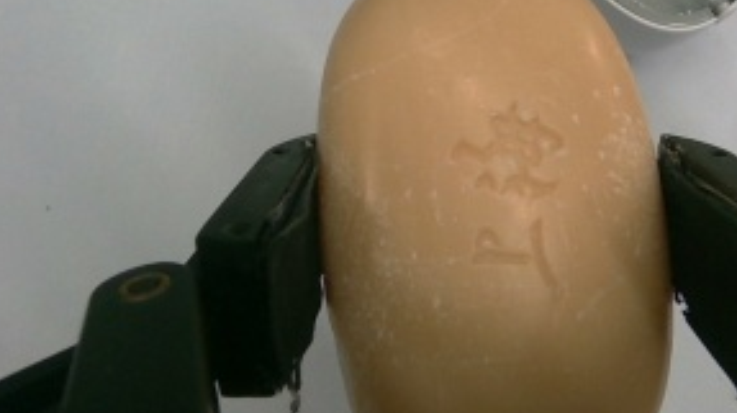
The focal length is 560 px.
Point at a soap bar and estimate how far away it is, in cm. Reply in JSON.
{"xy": [489, 201], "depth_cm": 7.6}
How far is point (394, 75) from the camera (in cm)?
8.4
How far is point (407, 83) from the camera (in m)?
0.083
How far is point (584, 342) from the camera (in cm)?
7.4
